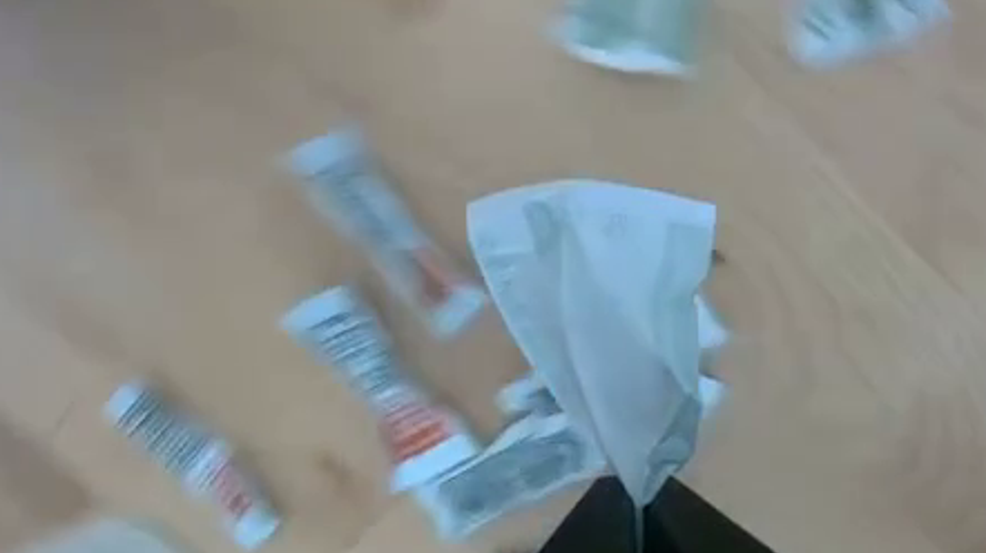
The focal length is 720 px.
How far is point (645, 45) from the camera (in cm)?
16.6
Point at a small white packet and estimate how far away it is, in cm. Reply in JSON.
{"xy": [871, 10], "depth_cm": 15.5}
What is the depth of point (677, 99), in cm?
16.8
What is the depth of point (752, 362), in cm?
18.7
